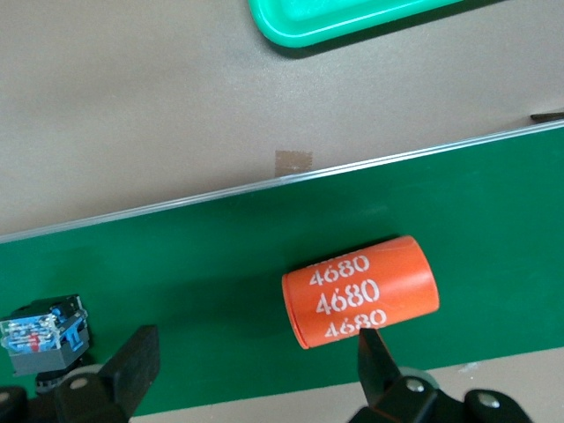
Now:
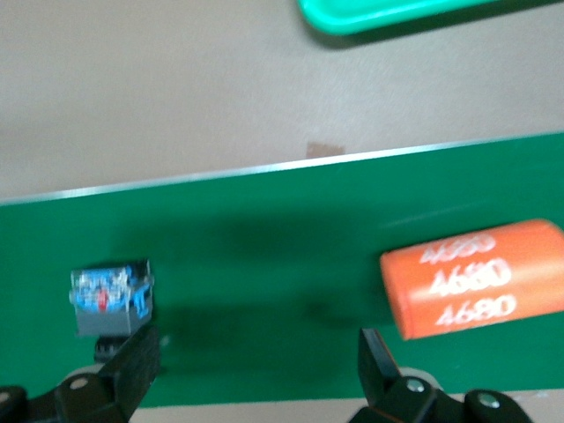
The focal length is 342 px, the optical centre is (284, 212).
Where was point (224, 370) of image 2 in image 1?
[219, 372]
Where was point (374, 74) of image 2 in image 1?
[334, 80]
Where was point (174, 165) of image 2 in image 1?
[149, 182]
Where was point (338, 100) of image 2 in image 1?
[301, 107]
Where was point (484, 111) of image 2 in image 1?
[437, 109]
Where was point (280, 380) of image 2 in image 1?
[270, 375]
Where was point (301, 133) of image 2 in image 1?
[269, 142]
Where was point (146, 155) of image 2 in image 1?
[119, 174]
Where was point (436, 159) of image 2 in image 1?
[393, 170]
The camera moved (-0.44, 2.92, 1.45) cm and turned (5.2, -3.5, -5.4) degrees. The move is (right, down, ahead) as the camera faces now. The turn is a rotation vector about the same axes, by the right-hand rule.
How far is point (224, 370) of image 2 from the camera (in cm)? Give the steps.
Same point in image 1: (219, 372)
Lens distortion: small
Without the rotation = (219, 372) rotated by (-5.2, 3.5, 5.4) degrees = (221, 403)
Shift in y = 403 - 370 = 33 px
Pixels from centre = 403 - 212 = 191 px
Depth = (focal length · move down - pixels from centre · move ahead) / shift = (342 · 2.92 - 191 · 1.45) / 33 = (998.64 - 276.95) / 33 = 721.69 / 33 = 21.9 cm
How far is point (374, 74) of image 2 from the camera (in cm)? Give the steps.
Same point in image 1: (334, 80)
Lens distortion: small
Without the rotation = (334, 80) rotated by (-5.2, 3.5, 5.4) degrees = (364, 119)
Shift in y = 119 - 74 = 45 px
Pixels from centre = 119 - 212 = -93 px
Depth = (focal length · move down - pixels from centre · move ahead) / shift = (342 · 2.92 - (-93) · 1.45) / 45 = (998.64 - (-134.85)) / 45 = 1133.49 / 45 = 25.2 cm
